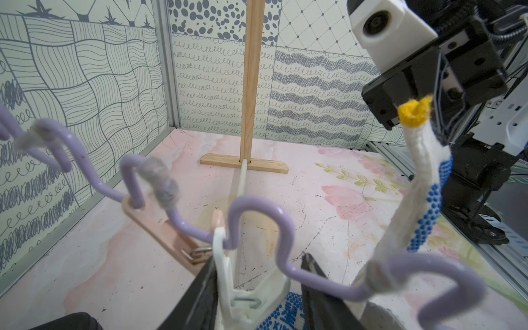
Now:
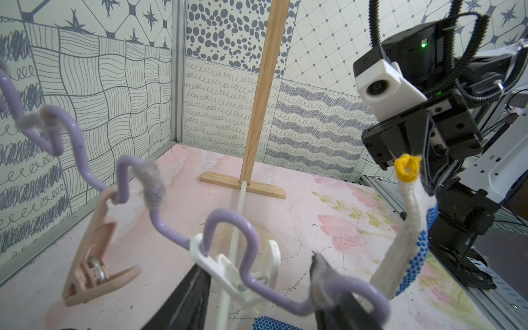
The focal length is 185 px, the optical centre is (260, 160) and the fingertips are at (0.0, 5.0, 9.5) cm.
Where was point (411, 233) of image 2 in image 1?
[420, 189]
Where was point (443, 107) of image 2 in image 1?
[458, 41]
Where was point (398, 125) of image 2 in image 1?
[404, 71]
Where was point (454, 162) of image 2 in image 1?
[471, 109]
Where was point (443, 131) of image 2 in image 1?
[458, 71]
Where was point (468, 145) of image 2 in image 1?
[489, 85]
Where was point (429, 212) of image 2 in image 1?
[441, 166]
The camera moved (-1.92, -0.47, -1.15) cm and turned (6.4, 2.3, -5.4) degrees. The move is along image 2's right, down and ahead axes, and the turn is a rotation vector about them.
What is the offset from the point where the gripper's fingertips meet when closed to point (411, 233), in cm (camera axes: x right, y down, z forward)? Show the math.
Same point in image 1: (420, 189)
Lens distortion: small
With the camera's turn undone = (420, 189) rotated by (-6.4, -2.3, 5.4) degrees = (407, 224)
Shift in y = 224 − 233 = -9 px, too small to triangulate
Depth ≈ 15.1 cm
Right of the camera ≈ 12.3 cm
Down from the camera ≈ 5.6 cm
Offset = (right, down, depth) − fingertips = (12.3, 5.6, 15.1) − (0.0, 5.0, 9.5) = (12.3, 0.6, 5.6) cm
Would the fingertips close on that exact spot? no
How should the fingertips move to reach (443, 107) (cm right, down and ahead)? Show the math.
Same point in image 1: (458, 41)
Lens distortion: small, but non-square pixels can throw off triangulation
Depth ≈ 20.1 cm
Right of the camera ≈ 19.9 cm
Down from the camera ≈ -5.4 cm
Offset = (right, down, depth) − fingertips = (19.9, -5.4, 20.1) − (0.0, 5.0, 9.5) = (19.9, -10.4, 10.6) cm
Would the fingertips close on that exact spot? no
